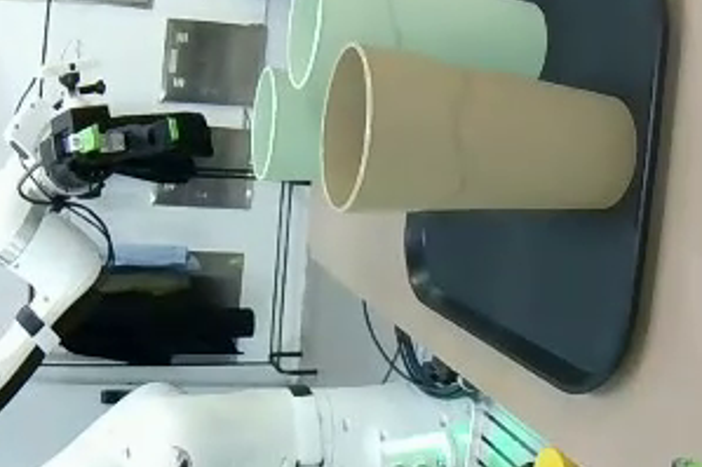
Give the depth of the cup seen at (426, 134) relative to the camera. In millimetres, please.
397 millimetres.

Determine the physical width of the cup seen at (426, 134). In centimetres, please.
6.9 centimetres.

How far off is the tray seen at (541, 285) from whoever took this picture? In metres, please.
0.550 metres.

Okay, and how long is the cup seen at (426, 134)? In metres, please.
0.169 metres.

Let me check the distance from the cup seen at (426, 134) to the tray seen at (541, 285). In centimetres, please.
18.7 centimetres.

